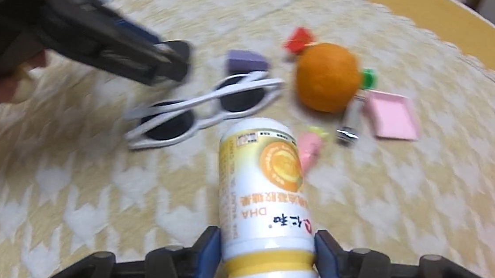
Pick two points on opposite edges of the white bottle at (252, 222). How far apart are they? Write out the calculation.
Physical size ≈ 3.8 cm
Opposite edges: (219, 224), (310, 219)
Size in the image = √((310 − 219)² + (224 − 219)²) = 91 px
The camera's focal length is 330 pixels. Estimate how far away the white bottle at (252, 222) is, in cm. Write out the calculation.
Distance = focal length × physical size ÷ size in the image = 330 × 3.8 ÷ 91 = 13.8 cm
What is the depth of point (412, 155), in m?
0.248
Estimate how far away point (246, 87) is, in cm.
24.0
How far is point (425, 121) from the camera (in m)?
0.272
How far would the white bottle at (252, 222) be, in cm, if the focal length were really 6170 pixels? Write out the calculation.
Distance = focal length × physical size ÷ size in the image = 6170 × 3.8 ÷ 91 = 257.6 cm
